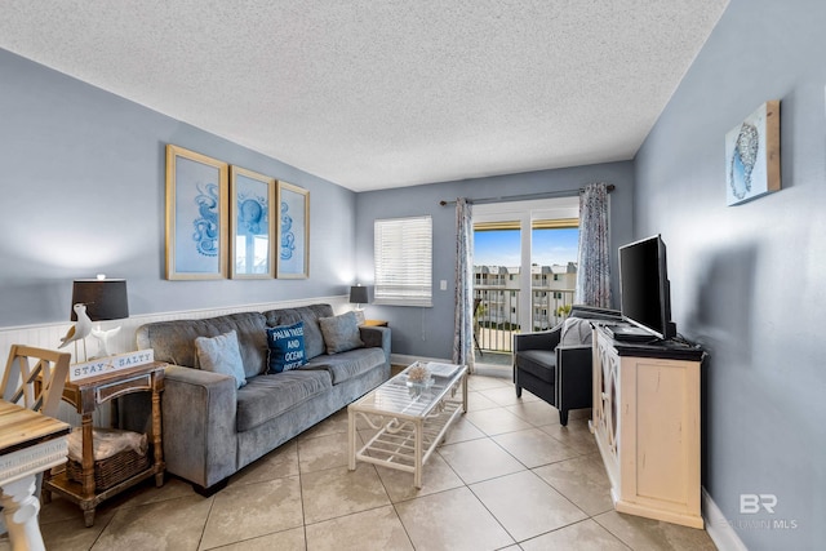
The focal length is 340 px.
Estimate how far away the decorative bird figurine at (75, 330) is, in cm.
191.7
